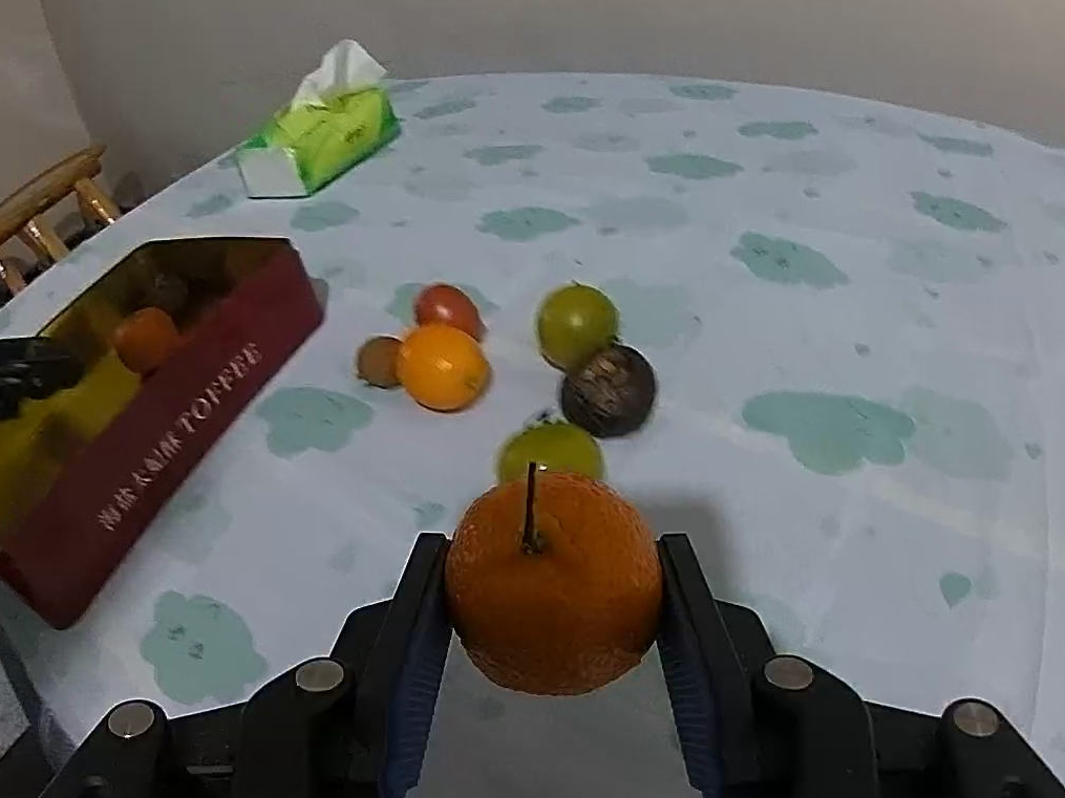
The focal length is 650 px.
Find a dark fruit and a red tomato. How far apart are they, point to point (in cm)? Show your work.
Dark fruit: at (611, 391), depth ≈ 24.2 cm
Red tomato: at (448, 306), depth ≈ 29.2 cm
Offset in the image plane ≈ 7.9 cm
Depth offset = 29.2 - 24.2 = 5.0 cm
Distance = sqrt(offset in the image plane^2 + depth offset^2) = sqrt(7.9^2 + 5.0^2) = 9.3 cm
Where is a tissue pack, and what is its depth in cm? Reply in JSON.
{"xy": [307, 146], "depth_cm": 49.5}
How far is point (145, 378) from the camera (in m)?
0.347
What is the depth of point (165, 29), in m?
1.387
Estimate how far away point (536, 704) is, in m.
0.176
